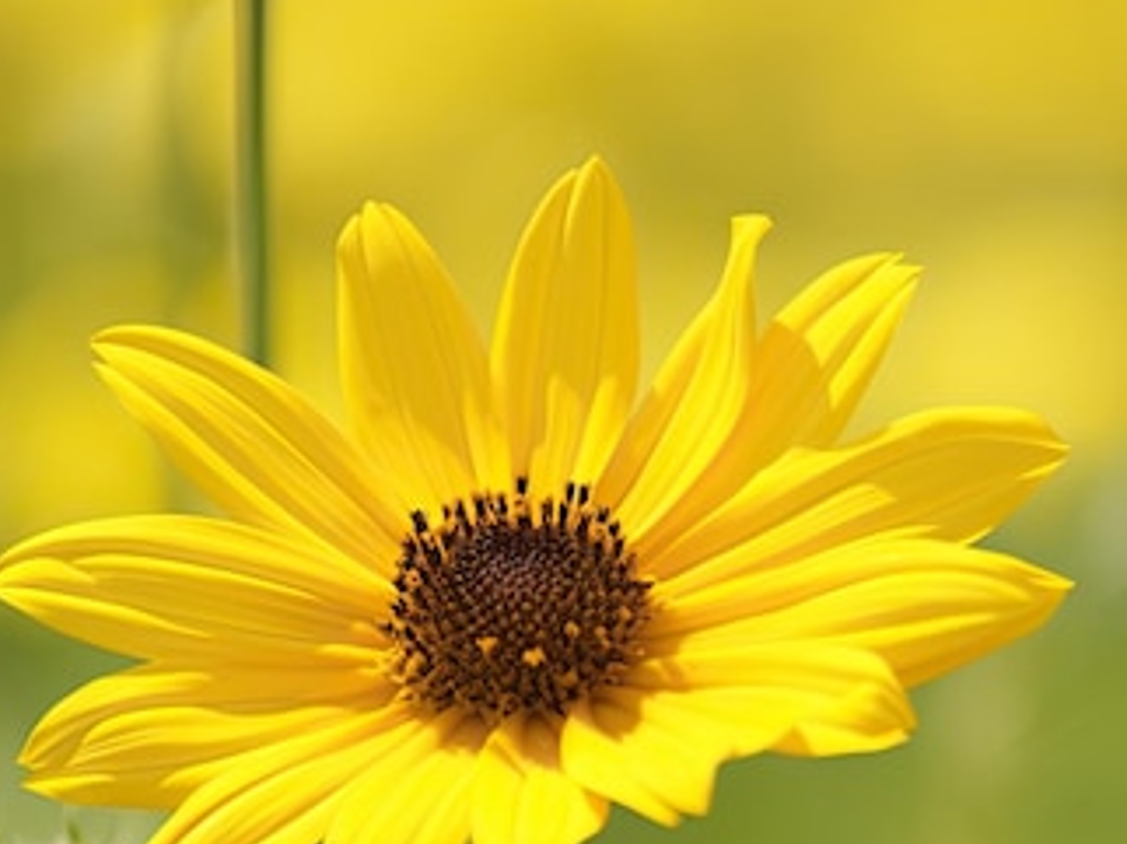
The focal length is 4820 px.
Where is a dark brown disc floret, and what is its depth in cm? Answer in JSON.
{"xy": [516, 604], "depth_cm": 36.5}
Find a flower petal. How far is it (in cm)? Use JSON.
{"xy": [873, 492], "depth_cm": 34.4}
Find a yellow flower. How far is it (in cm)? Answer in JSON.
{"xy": [512, 572], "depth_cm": 37.1}
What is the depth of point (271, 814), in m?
0.33
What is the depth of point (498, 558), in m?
0.37
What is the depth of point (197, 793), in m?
0.33
